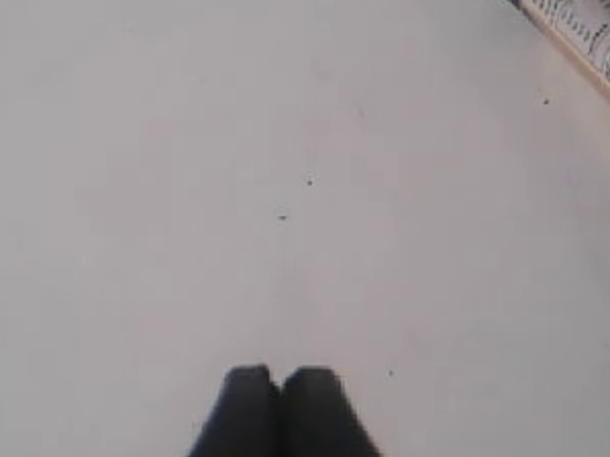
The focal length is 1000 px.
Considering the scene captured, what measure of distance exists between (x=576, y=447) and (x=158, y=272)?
0.15 m

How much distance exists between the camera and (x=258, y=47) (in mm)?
392

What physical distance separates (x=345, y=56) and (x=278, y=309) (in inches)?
4.40

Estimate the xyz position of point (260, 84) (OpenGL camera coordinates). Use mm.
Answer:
(-17, 54, -377)

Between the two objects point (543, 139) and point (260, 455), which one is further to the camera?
point (543, 139)

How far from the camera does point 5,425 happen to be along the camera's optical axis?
318 mm

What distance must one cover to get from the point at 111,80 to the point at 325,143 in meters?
0.12

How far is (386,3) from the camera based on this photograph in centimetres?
37.8

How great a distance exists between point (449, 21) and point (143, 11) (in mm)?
153

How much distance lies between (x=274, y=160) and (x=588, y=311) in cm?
12.6

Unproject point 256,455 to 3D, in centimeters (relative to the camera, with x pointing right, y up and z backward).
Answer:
(-0.5, -2.1, -9.4)

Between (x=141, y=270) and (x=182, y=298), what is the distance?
24 millimetres

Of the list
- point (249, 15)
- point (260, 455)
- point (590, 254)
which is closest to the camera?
point (260, 455)

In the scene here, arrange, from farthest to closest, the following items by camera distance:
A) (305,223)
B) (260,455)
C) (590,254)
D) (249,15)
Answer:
(249,15) > (305,223) > (590,254) > (260,455)

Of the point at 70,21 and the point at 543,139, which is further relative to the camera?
the point at 70,21

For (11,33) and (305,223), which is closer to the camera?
(305,223)

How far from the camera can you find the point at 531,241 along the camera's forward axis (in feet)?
0.93

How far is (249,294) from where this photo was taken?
12.25 inches

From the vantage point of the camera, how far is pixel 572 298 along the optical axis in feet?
0.88

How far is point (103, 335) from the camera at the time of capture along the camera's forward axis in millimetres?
326

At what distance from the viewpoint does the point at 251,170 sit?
347mm

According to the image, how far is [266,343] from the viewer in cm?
29.7

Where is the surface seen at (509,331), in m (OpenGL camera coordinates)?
(0.053, -0.027, -0.268)
